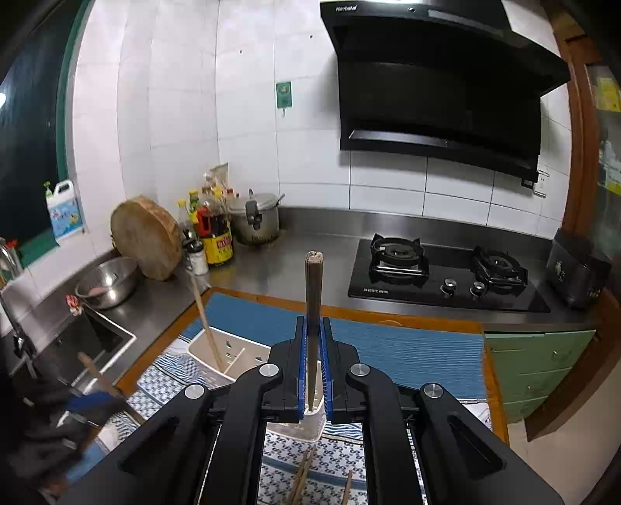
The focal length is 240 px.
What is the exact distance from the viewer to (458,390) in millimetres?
334

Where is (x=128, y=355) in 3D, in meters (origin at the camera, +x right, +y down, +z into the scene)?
(-0.456, 0.230, 0.442)

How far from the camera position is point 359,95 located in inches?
28.51

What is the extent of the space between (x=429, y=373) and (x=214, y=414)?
0.437m

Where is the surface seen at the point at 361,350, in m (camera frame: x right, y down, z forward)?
(0.105, 0.172, 0.451)

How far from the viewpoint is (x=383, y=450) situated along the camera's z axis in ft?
0.150

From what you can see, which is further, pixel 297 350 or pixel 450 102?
pixel 450 102

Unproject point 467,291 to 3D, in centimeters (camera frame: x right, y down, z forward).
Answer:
(51.2, 8.8, 65.2)

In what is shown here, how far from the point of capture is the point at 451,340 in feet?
1.392

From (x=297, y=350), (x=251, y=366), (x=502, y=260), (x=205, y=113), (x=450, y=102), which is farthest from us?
(x=205, y=113)

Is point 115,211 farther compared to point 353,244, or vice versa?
point 353,244

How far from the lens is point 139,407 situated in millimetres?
312

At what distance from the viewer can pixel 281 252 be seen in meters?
0.934

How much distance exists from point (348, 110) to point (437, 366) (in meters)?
0.879

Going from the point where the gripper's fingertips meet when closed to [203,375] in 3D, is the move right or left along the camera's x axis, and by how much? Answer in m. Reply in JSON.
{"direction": "left", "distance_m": 0.156}

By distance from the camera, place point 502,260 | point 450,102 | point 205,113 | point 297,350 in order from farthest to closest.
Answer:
point 205,113 > point 502,260 > point 450,102 > point 297,350

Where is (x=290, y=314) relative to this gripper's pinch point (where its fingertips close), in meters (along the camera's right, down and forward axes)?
(-0.045, 0.082, 0.423)

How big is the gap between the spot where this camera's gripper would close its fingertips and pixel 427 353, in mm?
396

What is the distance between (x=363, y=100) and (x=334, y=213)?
0.511 metres

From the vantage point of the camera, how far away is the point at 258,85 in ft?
2.797

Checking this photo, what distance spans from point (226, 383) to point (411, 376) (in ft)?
1.062

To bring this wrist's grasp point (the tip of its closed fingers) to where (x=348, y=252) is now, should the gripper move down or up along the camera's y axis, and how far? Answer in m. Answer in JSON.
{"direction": "up", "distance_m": 0.081}

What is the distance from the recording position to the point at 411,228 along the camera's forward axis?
96.2cm

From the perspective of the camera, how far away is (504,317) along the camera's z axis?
0.524 m

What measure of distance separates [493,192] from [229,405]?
116.2cm

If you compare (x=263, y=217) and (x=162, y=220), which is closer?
(x=162, y=220)

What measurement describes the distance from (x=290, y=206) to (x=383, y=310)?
68.1cm
